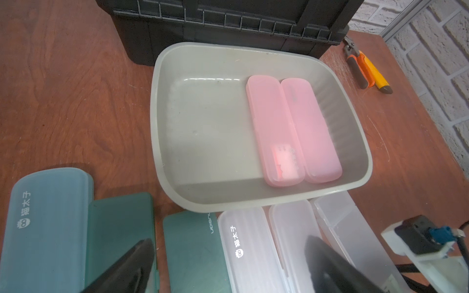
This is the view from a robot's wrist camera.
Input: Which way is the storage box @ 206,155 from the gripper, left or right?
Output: Left.
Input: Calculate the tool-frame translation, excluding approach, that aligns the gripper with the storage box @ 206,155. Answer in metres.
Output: Left 0.042 m, down 0.041 m.
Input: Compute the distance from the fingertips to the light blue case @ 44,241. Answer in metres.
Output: Approx. 0.229 m.
